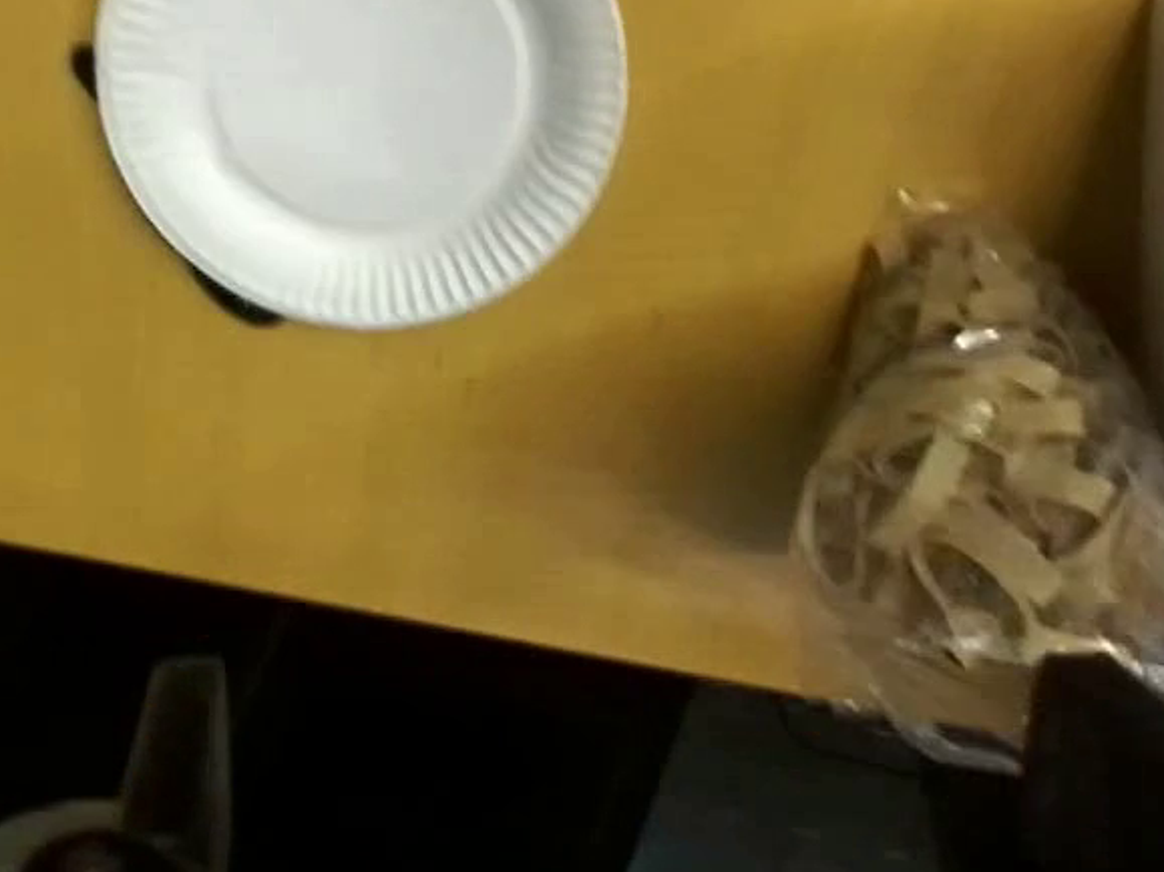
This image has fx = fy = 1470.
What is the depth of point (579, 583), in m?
0.768
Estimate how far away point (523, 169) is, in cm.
64.3
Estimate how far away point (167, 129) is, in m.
0.646
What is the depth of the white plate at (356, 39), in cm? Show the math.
True span ≈ 22.4 cm
Opposite edges: (97, 79), (624, 79)
Apparent span = 624 − 97 = 527 px
Depth = focal length × true span / apparent span = 1470 × 22.4 / 527 = 62.5 cm
